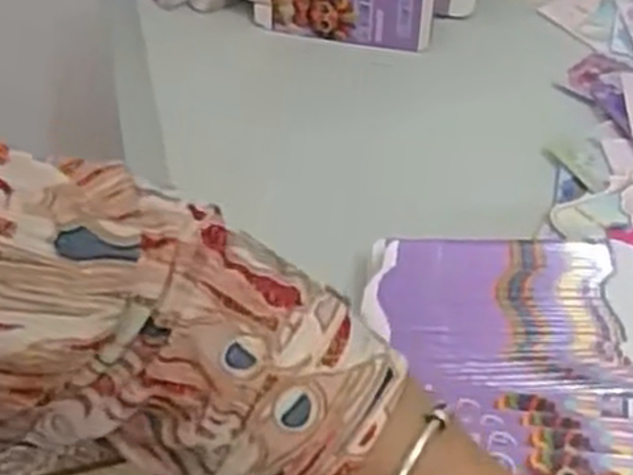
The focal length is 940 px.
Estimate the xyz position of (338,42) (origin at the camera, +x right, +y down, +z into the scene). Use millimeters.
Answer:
(17, -147, 702)

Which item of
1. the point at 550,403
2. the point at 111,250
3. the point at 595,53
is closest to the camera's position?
the point at 111,250

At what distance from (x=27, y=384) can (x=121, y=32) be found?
0.523 metres

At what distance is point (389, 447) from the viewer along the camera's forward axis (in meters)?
0.336

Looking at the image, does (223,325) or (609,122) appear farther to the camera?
(609,122)

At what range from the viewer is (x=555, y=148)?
1.958 feet

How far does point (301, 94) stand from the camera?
738 mm

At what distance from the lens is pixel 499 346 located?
0.443 meters

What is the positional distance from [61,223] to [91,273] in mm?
19

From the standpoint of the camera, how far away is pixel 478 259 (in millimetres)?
486

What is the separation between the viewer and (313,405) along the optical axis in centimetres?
33.7

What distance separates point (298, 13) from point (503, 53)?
158mm

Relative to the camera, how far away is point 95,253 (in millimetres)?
318

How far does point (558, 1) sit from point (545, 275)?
35.4 cm

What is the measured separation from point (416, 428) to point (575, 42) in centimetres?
45.6

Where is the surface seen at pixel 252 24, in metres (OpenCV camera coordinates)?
(-0.049, -0.164, 0.717)

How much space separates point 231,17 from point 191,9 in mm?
32

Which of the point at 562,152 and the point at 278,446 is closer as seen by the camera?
the point at 278,446

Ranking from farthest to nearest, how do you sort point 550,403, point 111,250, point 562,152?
point 562,152 > point 550,403 > point 111,250

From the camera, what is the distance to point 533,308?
45.6 cm

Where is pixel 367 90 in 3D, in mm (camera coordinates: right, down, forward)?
(39, -113, 714)

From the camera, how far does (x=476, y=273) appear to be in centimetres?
47.3

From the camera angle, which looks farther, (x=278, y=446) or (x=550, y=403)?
(x=550, y=403)
